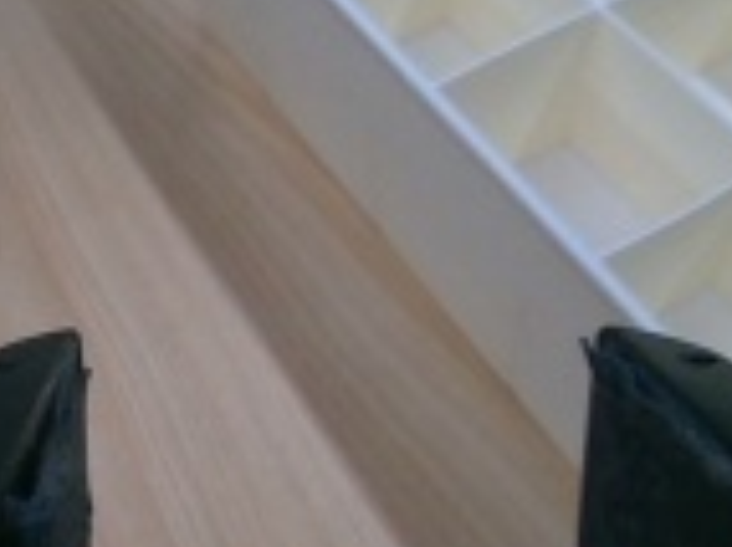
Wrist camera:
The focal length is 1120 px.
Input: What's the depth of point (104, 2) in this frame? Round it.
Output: Roughly 35 cm.
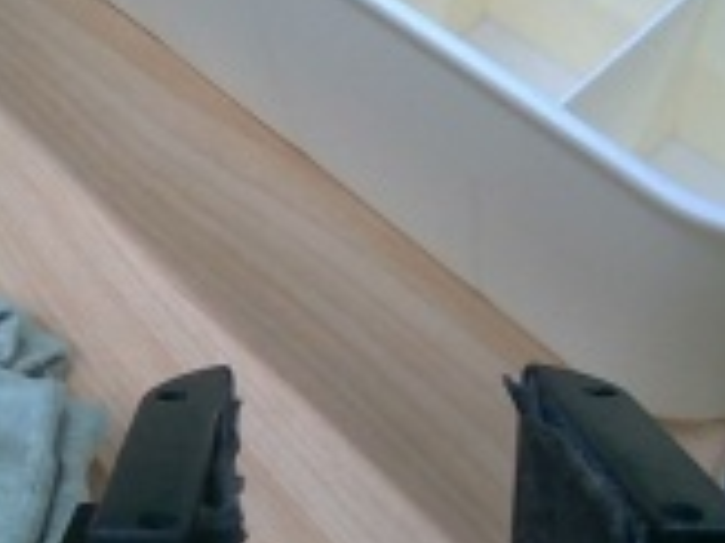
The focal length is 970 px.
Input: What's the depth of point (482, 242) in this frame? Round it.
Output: Roughly 19 cm.
